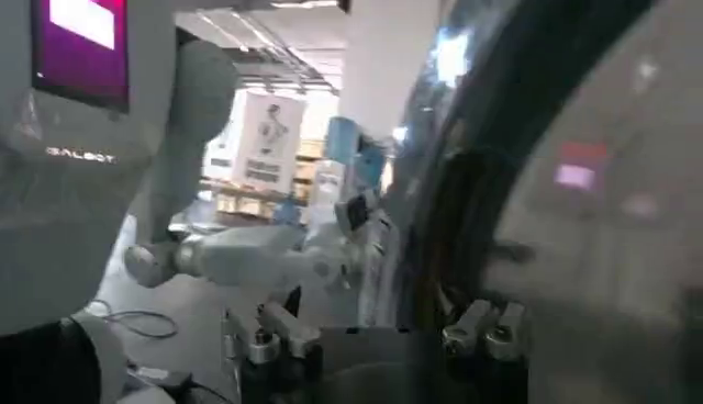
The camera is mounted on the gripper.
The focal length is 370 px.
Q1. What's the camera depth reading for the spot at (476, 362)?
A1. about 13.5 centimeters

Q2. Camera-to-spot at (276, 367) range?
A2. about 13.2 centimeters

Q3. Where along the depth axis is the spot at (330, 261), counting from the camera?
A3. about 51.4 centimeters

Q4. Estimate how far from the lens the spot at (397, 380) is.
A4. about 12.6 centimeters

Q5. Give me the range from the camera to the spot at (493, 343).
A5. about 13.6 centimeters

Q6. Is distance camera to the spot at (468, 356) smaller than 20 centimeters?
A6. yes

Q7. Depth estimate for the spot at (516, 316), please.
A7. about 14.8 centimeters

Q8. What is the Euclidean distance between the spot at (476, 362) and the spot at (330, 261)?
A8. about 38.7 centimeters

